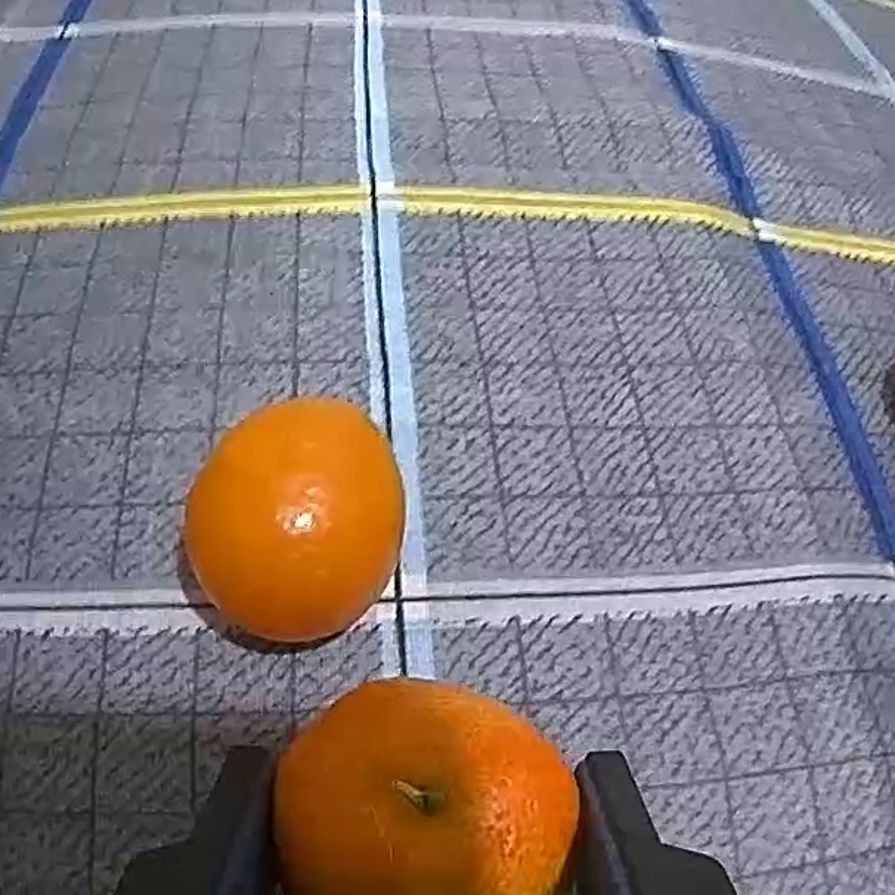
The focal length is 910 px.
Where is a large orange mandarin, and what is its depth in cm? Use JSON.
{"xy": [421, 813], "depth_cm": 10.2}
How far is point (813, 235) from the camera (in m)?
0.229
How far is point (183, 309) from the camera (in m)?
0.191
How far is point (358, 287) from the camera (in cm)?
19.9
